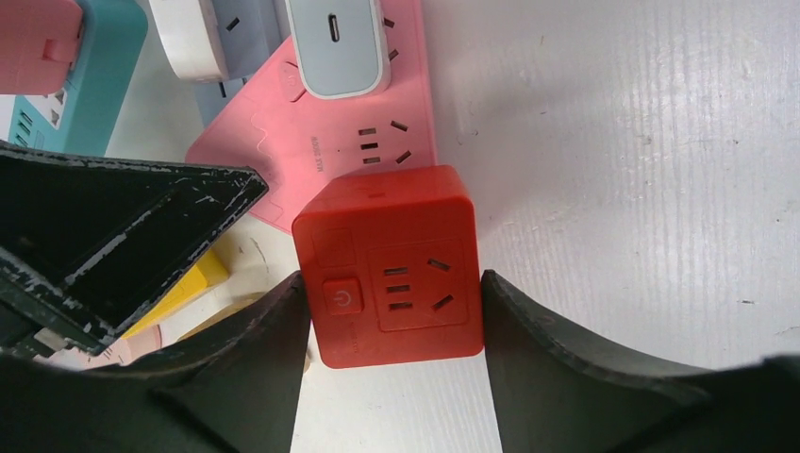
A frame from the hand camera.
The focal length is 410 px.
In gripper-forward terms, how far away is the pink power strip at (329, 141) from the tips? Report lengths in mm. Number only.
67

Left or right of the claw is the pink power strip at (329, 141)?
left

